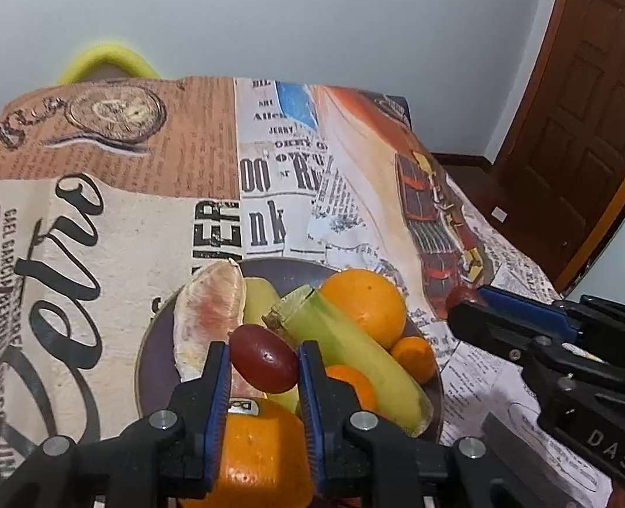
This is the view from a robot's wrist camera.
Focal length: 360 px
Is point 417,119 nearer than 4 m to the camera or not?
Yes
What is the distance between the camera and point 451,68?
1.492 m
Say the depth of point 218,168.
0.363 m
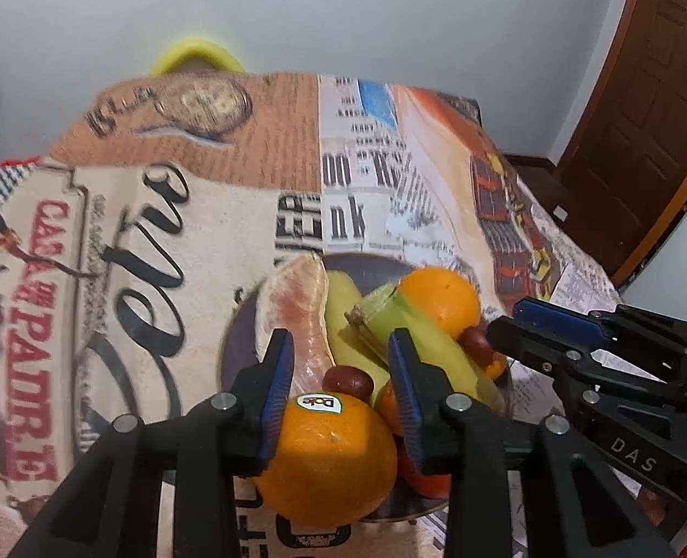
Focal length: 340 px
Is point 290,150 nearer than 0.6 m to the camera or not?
Yes
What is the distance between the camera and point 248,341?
0.197 m
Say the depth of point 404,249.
0.298 m
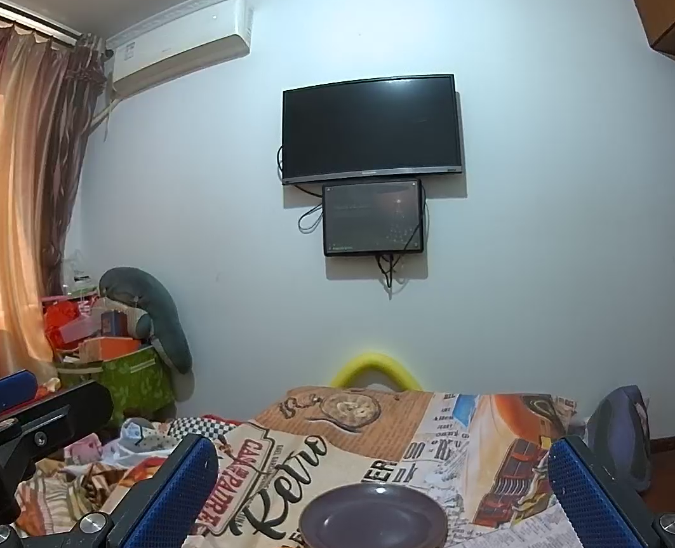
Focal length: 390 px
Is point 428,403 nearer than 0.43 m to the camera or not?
No
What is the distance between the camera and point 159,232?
1.812 m
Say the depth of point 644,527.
0.053 m
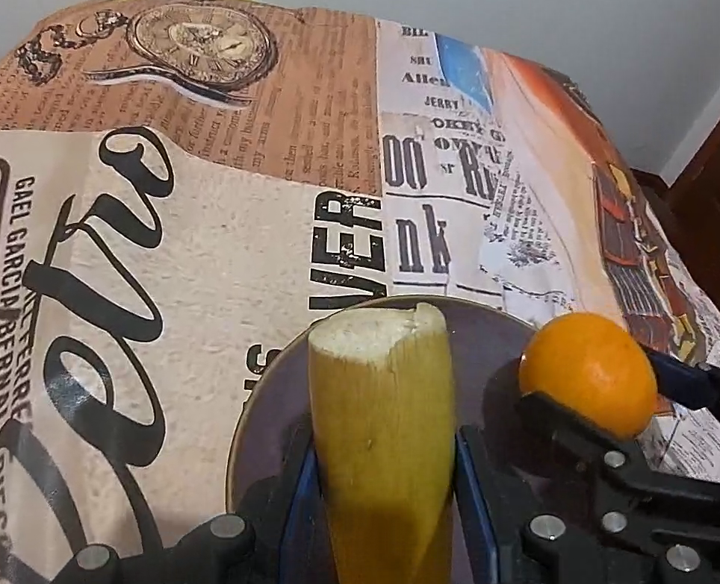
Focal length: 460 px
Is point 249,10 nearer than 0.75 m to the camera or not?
Yes
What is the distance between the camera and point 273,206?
0.257 m
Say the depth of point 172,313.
0.196 m
